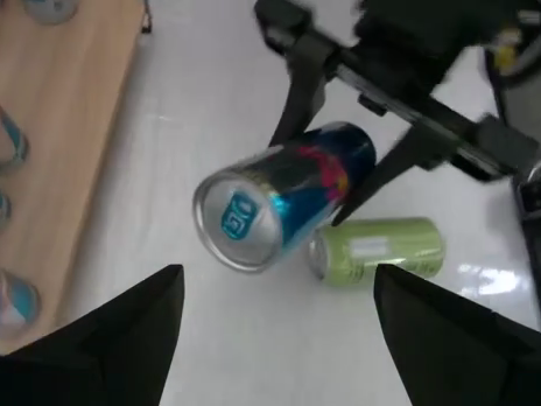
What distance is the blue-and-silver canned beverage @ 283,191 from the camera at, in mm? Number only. 188
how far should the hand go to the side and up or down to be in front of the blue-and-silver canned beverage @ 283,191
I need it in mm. right 11 / up 2
